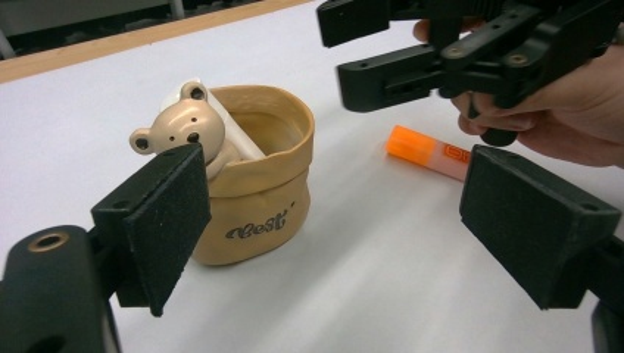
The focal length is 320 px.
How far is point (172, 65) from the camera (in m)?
0.35
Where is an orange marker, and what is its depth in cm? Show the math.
Position in the image: (412, 146)
Edge pixels: (424, 165), (434, 139)
Apparent span = sqrt((434 - 424)^2 + (165 - 139)^2) = 28 px
Actual span: about 2.3 cm
Depth = focal length * actual span / apparent span = 320 * 2.3 / 28 = 26.3 cm
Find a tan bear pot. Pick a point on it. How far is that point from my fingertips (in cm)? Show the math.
Where the fingertips would meet: at (325, 162), depth: about 10.8 cm
Tan bear pot: at (258, 191), depth: about 15.2 cm
Forward = object depth - fingertip depth = 15.2 - 10.8 = 4.4 cm
Right of the fingertips: about -3.0 cm
Down from the fingertips: about 1.2 cm
Straight-line distance = sqrt(forward^2 + right^2 + down^2) = sqrt(4.4^2 + (-3.0)^2 + 1.2^2) = 5.5 cm
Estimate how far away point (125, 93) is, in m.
0.31
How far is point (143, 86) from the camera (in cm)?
31.7
